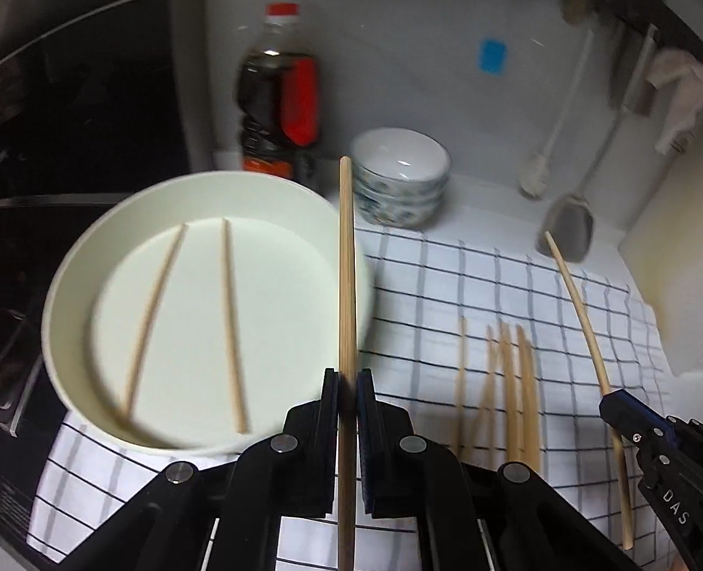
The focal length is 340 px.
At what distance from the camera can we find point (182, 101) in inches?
12.52

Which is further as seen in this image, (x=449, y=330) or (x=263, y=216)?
(x=263, y=216)

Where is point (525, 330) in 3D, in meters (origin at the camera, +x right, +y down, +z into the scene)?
(0.198, 0.050, 0.344)

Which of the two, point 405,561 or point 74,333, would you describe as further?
point 74,333

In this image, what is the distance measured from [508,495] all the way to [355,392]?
2.99 inches

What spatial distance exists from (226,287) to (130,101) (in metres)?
0.277

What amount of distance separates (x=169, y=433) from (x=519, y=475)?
24.7 centimetres

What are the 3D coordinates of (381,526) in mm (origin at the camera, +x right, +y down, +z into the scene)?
(24, 185, 209)

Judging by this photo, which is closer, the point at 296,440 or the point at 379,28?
the point at 296,440

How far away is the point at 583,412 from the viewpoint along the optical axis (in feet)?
0.931

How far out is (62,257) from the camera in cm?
33.8

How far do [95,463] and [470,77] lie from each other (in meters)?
0.572

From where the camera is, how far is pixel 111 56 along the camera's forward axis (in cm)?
25.1

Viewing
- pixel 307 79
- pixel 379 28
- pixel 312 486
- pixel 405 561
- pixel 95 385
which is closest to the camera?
pixel 312 486

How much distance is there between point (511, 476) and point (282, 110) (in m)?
0.360

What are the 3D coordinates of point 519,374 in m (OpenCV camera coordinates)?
(0.173, 0.090, 0.308)

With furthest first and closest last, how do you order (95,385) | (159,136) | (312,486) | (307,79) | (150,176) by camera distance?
1. (150,176)
2. (159,136)
3. (307,79)
4. (95,385)
5. (312,486)

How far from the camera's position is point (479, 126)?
0.396 meters

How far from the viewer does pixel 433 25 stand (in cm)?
30.0

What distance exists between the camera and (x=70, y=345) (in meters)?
0.220

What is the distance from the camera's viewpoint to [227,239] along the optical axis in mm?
346

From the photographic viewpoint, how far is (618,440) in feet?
0.465

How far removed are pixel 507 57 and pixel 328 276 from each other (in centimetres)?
34.9
